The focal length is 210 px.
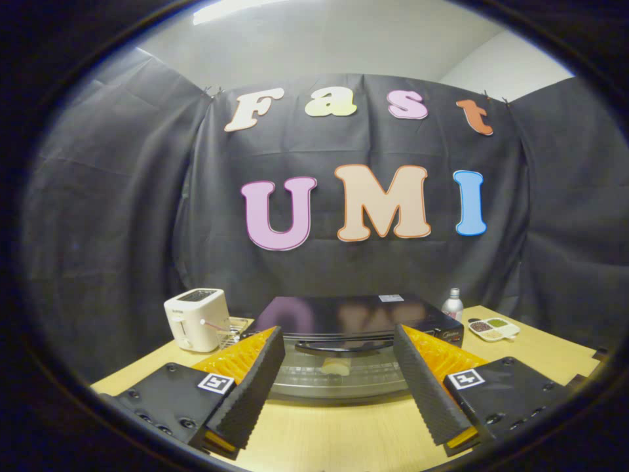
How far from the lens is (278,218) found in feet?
2.562

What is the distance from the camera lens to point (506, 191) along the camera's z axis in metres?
0.663

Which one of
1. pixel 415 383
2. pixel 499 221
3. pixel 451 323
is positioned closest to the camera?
pixel 415 383

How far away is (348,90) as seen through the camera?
780mm

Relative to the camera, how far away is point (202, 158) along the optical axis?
0.839 metres

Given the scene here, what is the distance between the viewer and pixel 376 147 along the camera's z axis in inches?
29.16

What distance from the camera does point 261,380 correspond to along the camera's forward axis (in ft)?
0.273

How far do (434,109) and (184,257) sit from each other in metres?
1.374

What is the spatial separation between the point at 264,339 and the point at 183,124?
118.1 centimetres

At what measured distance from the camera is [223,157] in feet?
2.740

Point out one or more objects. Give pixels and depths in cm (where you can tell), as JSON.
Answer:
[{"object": "white pop-up toaster", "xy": [198, 318], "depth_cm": 40.7}, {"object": "food", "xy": [335, 367]}, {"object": "toaster oven", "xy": [356, 328], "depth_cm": 27.6}, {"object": "wooden table", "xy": [336, 433]}, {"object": "small bottle", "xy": [453, 305], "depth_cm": 45.3}, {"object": "little white divided dish", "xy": [493, 328], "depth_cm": 40.6}]

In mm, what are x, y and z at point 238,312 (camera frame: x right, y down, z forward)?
(-320, 351, 793)

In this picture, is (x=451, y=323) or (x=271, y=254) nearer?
(x=451, y=323)

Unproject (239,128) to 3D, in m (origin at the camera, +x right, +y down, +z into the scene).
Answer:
(-0.366, -0.571, 0.842)

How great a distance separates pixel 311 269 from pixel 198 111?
44.31 inches

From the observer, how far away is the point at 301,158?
777 mm

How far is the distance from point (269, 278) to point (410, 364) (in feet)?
2.400

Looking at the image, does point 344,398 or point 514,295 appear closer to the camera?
point 344,398
